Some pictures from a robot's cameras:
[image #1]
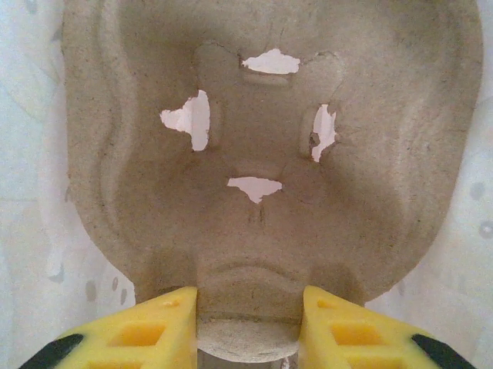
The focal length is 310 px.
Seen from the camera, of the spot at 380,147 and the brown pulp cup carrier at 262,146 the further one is the brown pulp cup carrier at 262,146.
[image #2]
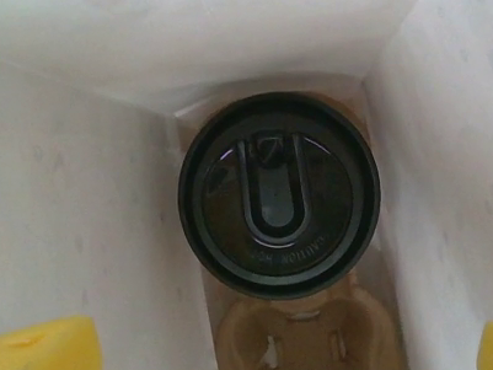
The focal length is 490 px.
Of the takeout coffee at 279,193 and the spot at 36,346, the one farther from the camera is the takeout coffee at 279,193.
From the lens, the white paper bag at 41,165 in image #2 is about 14cm away.
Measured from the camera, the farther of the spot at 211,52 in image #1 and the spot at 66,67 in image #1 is the spot at 211,52 in image #1.
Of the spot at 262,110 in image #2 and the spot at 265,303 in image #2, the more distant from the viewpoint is the spot at 265,303 in image #2.
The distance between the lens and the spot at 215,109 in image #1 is 11cm.
